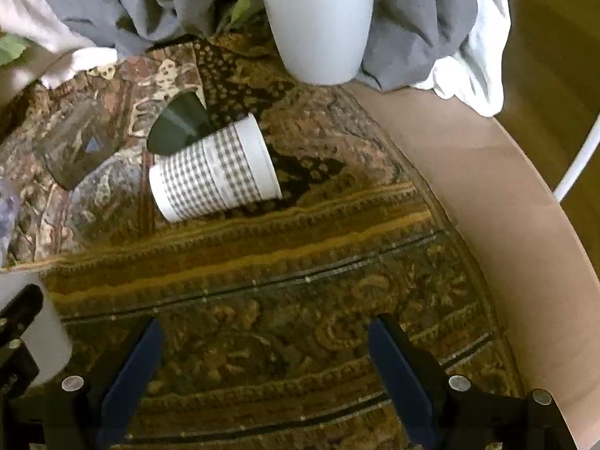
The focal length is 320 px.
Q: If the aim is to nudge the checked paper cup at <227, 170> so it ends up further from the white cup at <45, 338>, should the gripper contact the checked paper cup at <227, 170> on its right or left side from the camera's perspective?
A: Left
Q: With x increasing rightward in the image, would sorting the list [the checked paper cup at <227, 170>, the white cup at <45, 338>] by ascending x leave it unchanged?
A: No
